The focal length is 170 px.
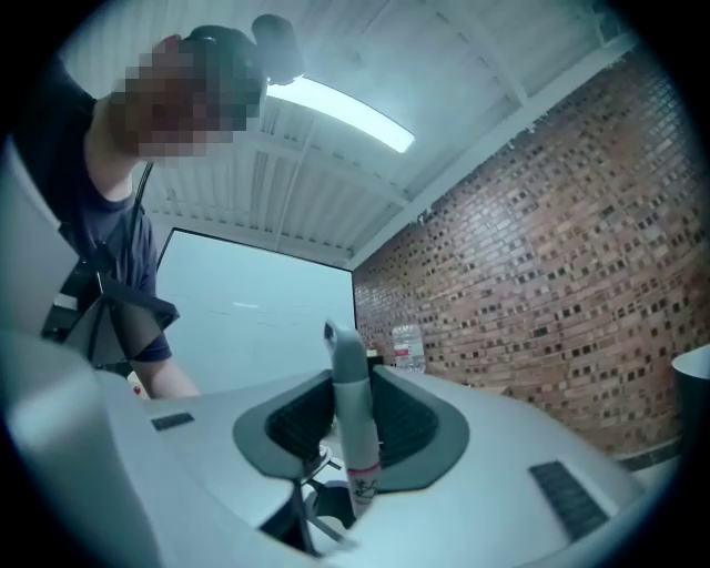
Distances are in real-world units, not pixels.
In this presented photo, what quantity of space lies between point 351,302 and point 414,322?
2.598 feet

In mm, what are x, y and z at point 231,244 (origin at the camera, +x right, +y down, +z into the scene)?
(-667, -198, 786)

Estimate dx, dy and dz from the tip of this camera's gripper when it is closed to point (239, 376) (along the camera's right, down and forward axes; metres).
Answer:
(-0.502, 0.374, 0.493)

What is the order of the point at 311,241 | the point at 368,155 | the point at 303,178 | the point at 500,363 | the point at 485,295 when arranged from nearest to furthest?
the point at 500,363, the point at 485,295, the point at 368,155, the point at 303,178, the point at 311,241

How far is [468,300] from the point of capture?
1.13 metres

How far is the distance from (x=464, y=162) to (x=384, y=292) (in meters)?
1.64

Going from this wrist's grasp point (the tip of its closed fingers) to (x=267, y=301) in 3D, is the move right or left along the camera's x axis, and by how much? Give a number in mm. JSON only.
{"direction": "left", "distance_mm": 438}

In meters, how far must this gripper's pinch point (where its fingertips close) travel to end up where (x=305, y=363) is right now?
0.83

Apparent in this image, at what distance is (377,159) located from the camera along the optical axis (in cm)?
150.2

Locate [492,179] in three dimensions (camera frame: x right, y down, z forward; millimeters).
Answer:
(1112, -817, 989)

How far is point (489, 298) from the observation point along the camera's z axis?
3.229 ft

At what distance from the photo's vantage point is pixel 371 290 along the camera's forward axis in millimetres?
2284

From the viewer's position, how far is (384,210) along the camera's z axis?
218.1cm

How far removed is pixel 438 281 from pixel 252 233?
2.60 metres

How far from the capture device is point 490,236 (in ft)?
3.33

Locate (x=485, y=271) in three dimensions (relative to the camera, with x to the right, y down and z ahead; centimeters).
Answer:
(96.4, -7.0, 103.7)

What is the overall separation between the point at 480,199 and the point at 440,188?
18.72 inches

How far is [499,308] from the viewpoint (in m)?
0.91

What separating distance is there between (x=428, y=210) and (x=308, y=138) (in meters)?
1.31

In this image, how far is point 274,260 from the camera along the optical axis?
0.92 metres

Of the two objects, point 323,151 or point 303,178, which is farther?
point 303,178

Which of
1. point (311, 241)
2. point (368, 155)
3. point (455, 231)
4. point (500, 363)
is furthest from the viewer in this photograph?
point (311, 241)

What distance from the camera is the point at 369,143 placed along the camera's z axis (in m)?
1.34

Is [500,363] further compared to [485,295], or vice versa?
[485,295]

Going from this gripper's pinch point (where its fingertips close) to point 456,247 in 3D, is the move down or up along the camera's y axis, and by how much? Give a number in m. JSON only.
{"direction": "up", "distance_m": 0.330}

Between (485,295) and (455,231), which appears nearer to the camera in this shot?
(485,295)

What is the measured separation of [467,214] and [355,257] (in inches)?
73.99
